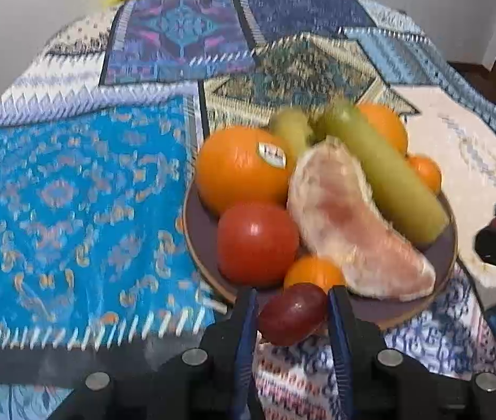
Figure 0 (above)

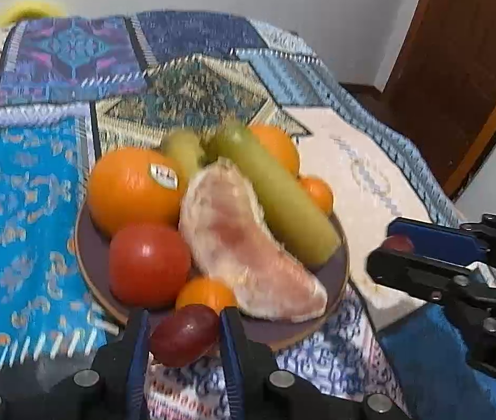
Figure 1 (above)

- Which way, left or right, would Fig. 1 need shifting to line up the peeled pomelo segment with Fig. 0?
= right
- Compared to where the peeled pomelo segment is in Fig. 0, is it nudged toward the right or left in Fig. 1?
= left
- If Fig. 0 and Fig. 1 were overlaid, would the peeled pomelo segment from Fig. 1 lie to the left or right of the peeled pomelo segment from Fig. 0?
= left
